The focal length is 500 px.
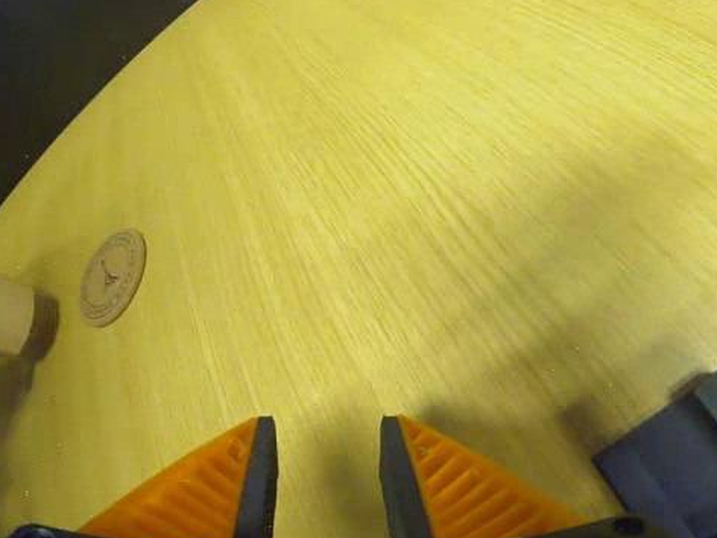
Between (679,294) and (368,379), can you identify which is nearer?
(679,294)

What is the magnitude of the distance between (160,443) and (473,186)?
23.4 centimetres

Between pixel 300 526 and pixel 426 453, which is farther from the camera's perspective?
pixel 300 526

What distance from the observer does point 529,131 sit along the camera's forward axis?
0.676 feet

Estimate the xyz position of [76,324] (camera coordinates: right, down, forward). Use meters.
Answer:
(-0.228, 0.058, 0.353)

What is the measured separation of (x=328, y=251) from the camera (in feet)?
0.812

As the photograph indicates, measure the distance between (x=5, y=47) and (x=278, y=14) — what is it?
367 millimetres

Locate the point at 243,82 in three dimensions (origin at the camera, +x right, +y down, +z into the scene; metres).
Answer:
(-0.093, -0.173, 0.369)

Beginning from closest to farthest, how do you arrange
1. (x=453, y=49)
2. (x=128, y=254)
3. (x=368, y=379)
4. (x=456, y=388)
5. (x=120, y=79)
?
(x=456, y=388) < (x=368, y=379) < (x=453, y=49) < (x=128, y=254) < (x=120, y=79)

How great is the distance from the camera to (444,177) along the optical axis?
0.739 feet

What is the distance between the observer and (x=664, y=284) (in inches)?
5.93

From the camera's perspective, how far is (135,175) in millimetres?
397

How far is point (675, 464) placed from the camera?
0.368 ft

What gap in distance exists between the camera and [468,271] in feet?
0.657

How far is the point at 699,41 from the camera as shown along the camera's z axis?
0.539ft

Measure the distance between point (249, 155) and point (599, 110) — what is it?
226 mm

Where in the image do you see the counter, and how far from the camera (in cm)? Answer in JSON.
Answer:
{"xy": [543, 184], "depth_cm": 19.4}

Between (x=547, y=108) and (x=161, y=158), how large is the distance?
0.316 meters
